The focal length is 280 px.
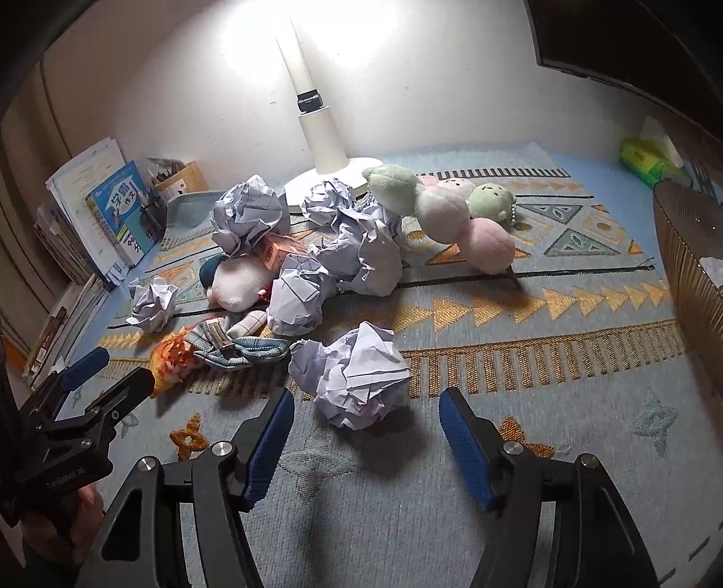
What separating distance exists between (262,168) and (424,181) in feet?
1.119

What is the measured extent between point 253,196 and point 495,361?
0.210 m

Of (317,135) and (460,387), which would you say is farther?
(317,135)

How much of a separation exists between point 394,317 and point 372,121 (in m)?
0.359

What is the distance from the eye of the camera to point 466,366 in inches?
5.80

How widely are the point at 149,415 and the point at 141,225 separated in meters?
0.517

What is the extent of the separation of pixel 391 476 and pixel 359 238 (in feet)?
0.433

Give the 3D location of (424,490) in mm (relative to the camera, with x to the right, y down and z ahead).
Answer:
(28, 79, 111)

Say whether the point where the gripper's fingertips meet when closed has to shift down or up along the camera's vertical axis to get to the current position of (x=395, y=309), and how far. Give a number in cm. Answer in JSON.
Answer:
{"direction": "up", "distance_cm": 4.4}

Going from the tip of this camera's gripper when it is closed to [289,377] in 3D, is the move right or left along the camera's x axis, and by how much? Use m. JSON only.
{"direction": "left", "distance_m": 0.049}

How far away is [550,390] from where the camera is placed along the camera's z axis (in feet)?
0.402

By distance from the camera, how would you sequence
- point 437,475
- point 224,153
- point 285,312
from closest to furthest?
point 437,475 < point 285,312 < point 224,153

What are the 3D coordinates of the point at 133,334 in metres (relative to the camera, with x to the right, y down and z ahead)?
(-0.299, 0.017, 0.269)

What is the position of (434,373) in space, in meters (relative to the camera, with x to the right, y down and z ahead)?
(0.039, 0.029, 0.150)

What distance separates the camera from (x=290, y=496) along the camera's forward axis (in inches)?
4.78

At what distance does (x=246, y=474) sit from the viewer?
66 mm

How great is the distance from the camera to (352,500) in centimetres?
11.5

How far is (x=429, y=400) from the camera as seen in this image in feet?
0.460

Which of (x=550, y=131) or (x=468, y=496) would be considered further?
(x=550, y=131)

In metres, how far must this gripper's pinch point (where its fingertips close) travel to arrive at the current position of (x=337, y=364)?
0.021

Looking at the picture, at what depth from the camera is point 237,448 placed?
0.074 m

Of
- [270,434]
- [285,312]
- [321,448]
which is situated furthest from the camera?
[285,312]

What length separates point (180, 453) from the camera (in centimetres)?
14.9

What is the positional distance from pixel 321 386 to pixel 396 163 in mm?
373

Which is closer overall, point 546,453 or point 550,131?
point 546,453

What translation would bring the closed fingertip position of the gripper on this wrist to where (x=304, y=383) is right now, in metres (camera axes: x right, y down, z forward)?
(-0.031, -0.005, 0.006)

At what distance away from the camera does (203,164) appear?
0.423 meters
